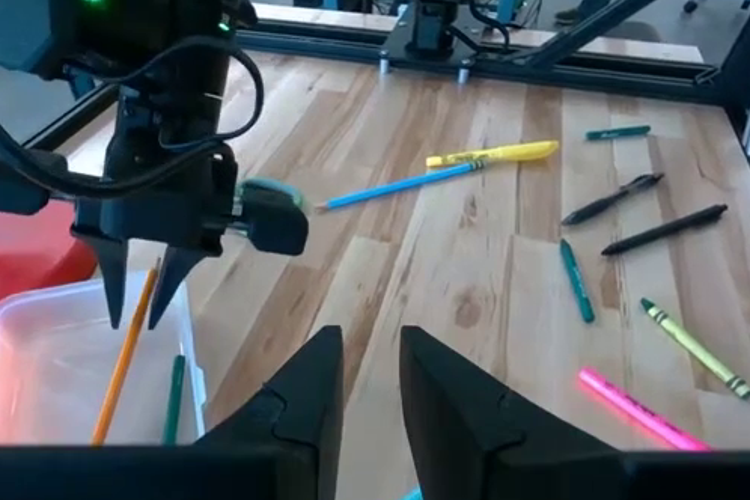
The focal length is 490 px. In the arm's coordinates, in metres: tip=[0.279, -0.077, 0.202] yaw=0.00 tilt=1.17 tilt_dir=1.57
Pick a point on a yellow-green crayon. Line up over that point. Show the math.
Yellow-green crayon: at (735, 383)
Spot straight below the gripper: below the image
Gap right in the image ≈ 0.265 m
Gap up in the image ≈ 0.120 m
Image right, in the arm's axes = (cos(yaw), sin(yaw)) = (cos(0.00), sin(0.00)) = (1.000, 0.000)
Image up, in the arm's axes = (-sin(yaw), cos(yaw)) = (0.000, 1.000)
Move = gap right × image right + gap up × image up = 0.265 × (1.000, 0.000) + 0.120 × (0.000, 1.000) = (0.265, 0.120) m
Goal = tip + move = (0.279, -0.077) + (0.265, 0.120) = (0.544, 0.043) m
Length of the move = √(0.265² + 0.120²) = 0.291 m
Lined up before the move (within 0.02 m)? 0.291 ≥ 0.02, so no
